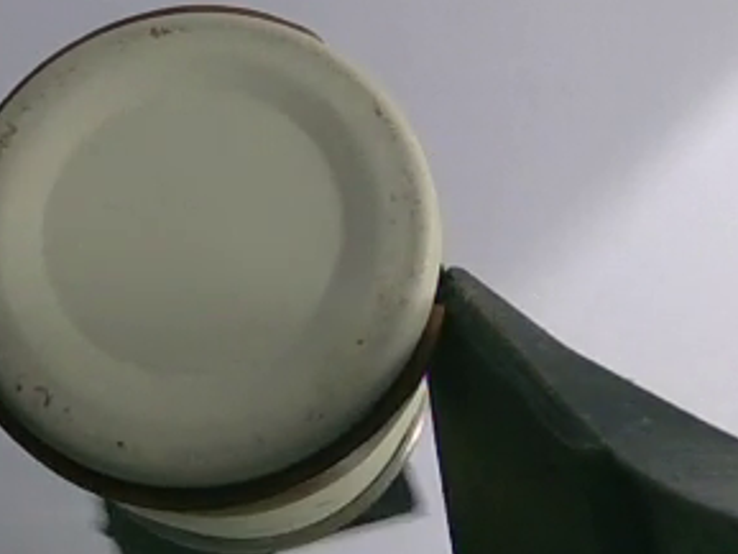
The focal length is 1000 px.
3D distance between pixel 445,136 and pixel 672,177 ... 17.6 cm
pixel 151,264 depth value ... 12.5 cm
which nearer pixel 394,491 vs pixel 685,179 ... Pixel 394,491
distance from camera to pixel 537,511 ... 9.4 cm
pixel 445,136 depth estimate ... 76.7 cm
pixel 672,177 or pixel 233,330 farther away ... Pixel 672,177
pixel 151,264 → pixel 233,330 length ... 1.4 cm
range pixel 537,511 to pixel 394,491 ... 25.3 cm
